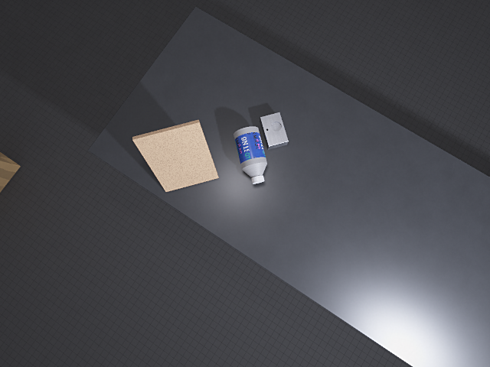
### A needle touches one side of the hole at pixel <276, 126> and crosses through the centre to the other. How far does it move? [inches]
1.0 inches

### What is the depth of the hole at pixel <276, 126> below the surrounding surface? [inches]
0.2 inches

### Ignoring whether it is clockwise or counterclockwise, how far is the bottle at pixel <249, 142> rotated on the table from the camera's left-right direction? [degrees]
77°

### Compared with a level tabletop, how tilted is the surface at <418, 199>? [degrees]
0°

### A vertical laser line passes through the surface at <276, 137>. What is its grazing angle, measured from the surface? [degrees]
90°

